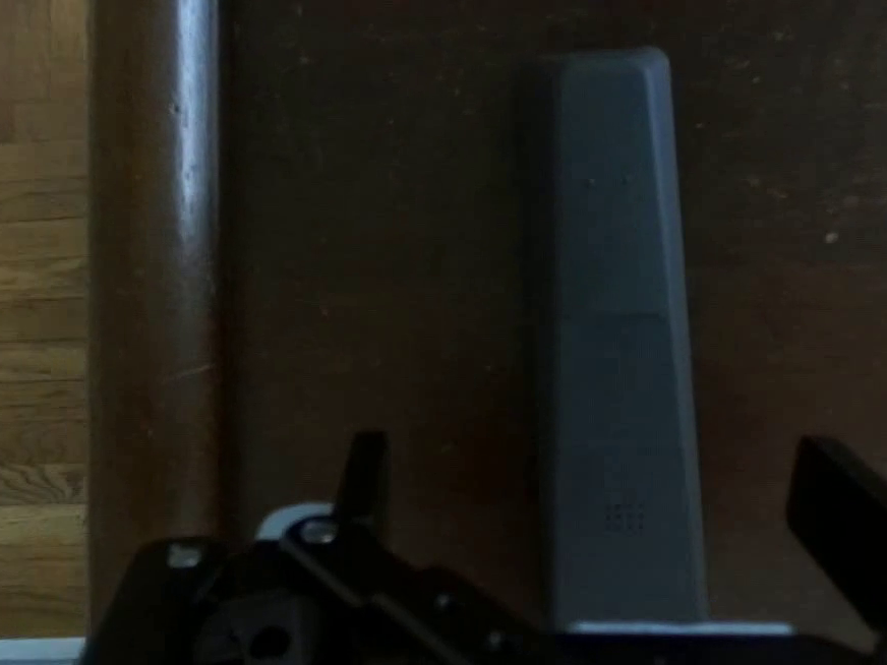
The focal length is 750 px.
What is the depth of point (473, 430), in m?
0.236
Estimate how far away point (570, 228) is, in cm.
21.0
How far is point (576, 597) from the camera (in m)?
0.213
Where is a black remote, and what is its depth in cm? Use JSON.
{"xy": [619, 337], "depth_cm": 20.9}
